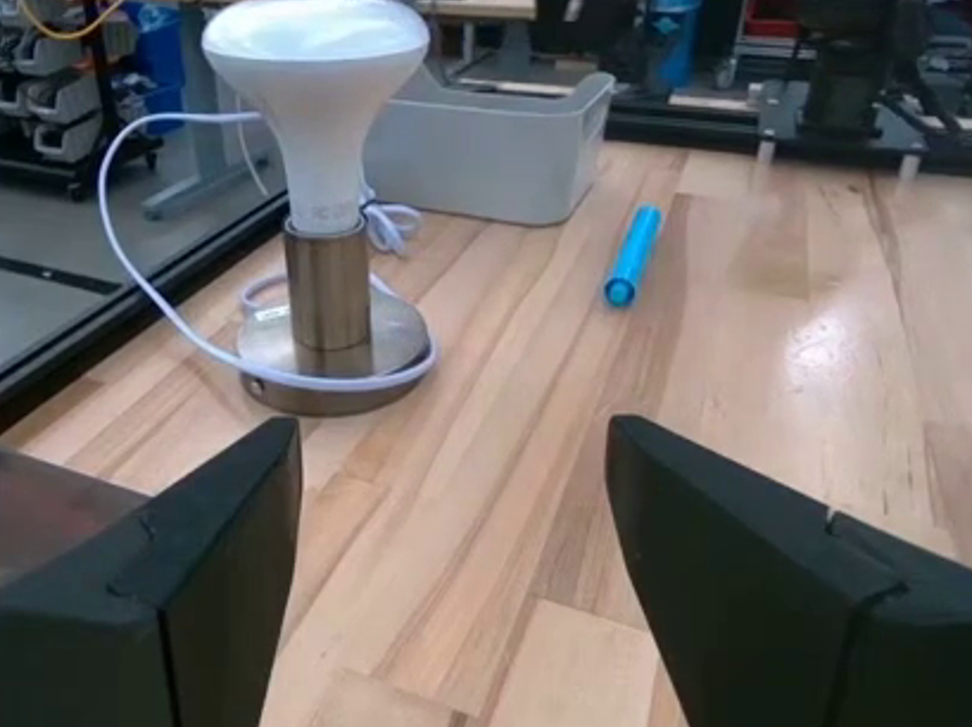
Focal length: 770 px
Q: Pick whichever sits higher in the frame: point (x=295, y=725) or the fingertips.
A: the fingertips
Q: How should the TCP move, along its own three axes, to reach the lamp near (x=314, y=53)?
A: left by 40 millimeters, up by 52 millimeters, forward by 213 millimeters
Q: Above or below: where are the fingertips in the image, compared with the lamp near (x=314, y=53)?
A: below
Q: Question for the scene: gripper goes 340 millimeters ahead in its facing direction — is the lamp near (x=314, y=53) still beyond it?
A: no
